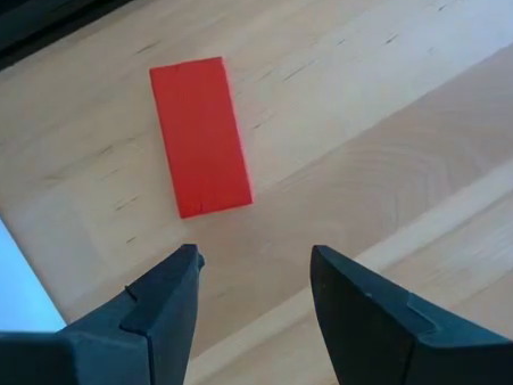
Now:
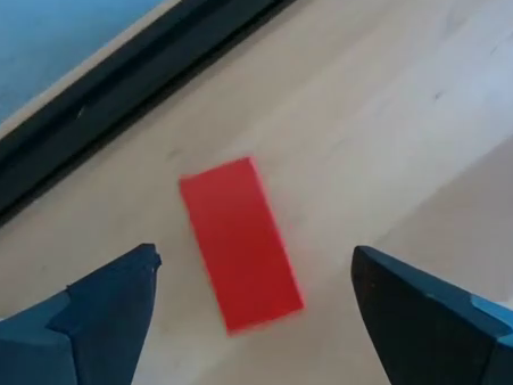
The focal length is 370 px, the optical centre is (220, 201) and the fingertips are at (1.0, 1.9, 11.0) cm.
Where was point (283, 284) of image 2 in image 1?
[238, 178]
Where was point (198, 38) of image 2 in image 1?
out of view
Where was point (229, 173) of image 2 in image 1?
[200, 70]
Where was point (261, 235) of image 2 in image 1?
[223, 131]
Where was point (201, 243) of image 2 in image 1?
[165, 132]
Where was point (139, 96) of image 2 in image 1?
out of view
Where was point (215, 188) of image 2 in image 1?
[186, 81]
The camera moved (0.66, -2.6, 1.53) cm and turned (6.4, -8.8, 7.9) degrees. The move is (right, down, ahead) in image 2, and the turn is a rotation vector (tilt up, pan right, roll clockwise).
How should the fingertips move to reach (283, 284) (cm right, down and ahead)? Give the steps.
In image 1: (238, 178)
Lens distortion: small
With the camera's turn undone = (238, 178) rotated by (-6.4, 8.8, -7.9) degrees = (295, 213)
Shift in y = 213 - 284 = -71 px
Pixels from centre = 213 - 201 = 12 px
Depth = (focal length * move down - pixels from centre * move ahead) / shift = (370 * (-2.6) - 12 * 1.53) / (-71) = (-962 - 18.36) / (-71) = -980.36 / (-71) = 13.8 cm
Right of the camera = (x - centre x) * depth / focal length = (283 - 220) * 13.8 / 370 = 2.3 cm
Down from the camera = (y - centre y) * depth / focal length = (284 - 201) * 13.8 / 370 = 3.1 cm
From the fingertips = (right, down, depth) - fingertips = (2.3, 3.1, 13.8) - (1.0, 1.9, 11.0) = (1.3, 1.2, 2.8) cm
Would closing now pinch that exact spot? no
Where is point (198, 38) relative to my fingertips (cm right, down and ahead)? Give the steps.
In image 1: out of view, so can't triangulate
Depth: about 14.6 cm
Right of the camera = (x - centre x) * depth / focal length = (198 - 220) * 14.6 / 370 = -0.9 cm
Down from the camera = (y - centre y) * depth / focal length = (38 - 201) * 14.6 / 370 = -6.4 cm
From the fingertips = (right, down, depth) - fingertips = (-0.9, -6.4, 14.6) - (1.0, 1.9, 11.0) = (-1.9, -8.3, 3.6) cm
Would closing now pinch that exact spot? no
